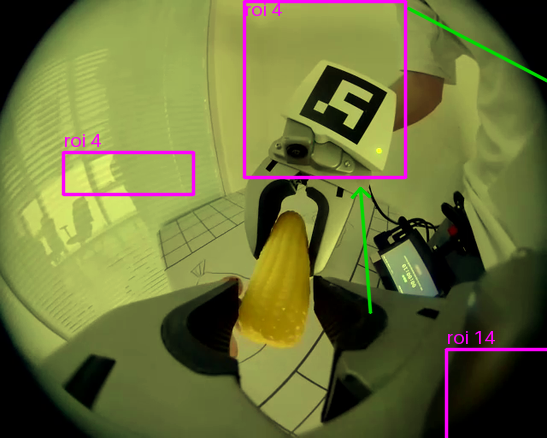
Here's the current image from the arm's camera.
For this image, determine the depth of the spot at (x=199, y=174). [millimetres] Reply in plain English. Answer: The spot at (x=199, y=174) sits about 440 mm away.
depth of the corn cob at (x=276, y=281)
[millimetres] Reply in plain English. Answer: The depth is 82 mm.
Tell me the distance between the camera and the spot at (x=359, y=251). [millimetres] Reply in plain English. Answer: Estimated at 242 mm.
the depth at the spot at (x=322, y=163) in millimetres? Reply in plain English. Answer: It's 114 mm away.
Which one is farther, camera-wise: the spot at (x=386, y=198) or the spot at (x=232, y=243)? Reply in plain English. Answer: The spot at (x=386, y=198) is further away.
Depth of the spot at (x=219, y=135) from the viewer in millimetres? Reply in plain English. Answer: It's about 433 mm away.
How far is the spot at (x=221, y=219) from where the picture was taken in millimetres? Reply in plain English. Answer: The depth is 386 mm.
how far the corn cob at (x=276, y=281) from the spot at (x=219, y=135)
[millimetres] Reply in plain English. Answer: Approximately 551 mm.
